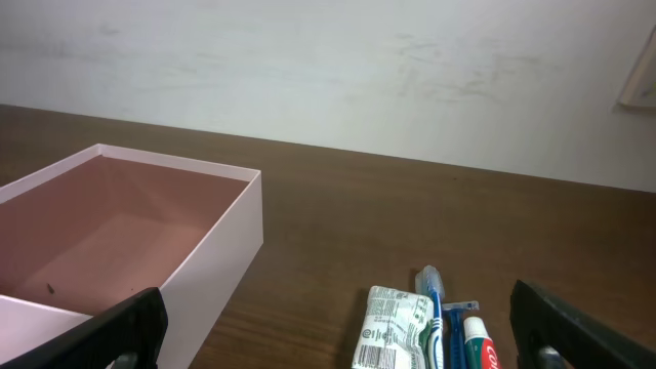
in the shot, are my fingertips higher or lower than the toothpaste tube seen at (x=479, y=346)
In the shot, the fingertips appear higher than the toothpaste tube seen at (x=479, y=346).
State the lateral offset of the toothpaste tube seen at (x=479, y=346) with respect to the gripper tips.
Measured sideways from the fingers, the position of the toothpaste tube seen at (x=479, y=346) is 11.9 cm right.
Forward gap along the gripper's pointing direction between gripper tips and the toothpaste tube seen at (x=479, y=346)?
Projected onto the approach axis, the distance from the fingertips to the toothpaste tube seen at (x=479, y=346) comes to 10.9 cm.
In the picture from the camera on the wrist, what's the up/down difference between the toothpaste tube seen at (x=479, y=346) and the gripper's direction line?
The end-effector-frame vertical offset from the gripper line to the toothpaste tube seen at (x=479, y=346) comes out to 15.1 cm down.
